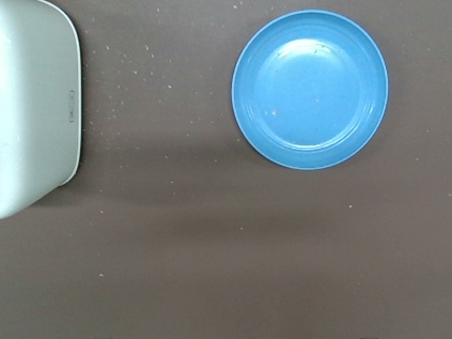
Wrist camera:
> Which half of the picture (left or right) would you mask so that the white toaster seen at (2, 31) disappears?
left
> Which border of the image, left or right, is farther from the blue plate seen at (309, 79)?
left
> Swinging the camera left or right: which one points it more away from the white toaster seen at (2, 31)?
right
